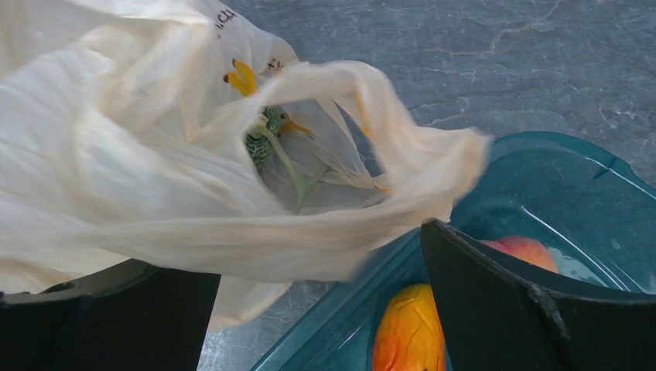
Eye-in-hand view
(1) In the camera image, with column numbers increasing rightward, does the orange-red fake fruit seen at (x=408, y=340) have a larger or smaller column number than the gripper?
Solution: larger
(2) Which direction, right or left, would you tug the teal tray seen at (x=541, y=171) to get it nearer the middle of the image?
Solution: left
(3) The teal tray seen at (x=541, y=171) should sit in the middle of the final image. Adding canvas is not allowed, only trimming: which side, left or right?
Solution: left
